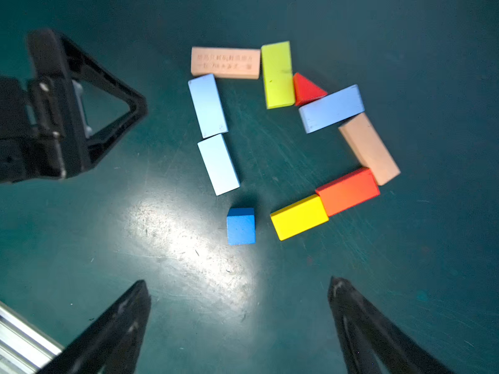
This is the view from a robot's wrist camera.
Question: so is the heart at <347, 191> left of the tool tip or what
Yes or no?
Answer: no

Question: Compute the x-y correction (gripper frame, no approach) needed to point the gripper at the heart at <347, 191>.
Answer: 0.116 m right; 0.022 m down

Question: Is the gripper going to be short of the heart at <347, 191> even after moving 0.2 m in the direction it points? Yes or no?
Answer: no

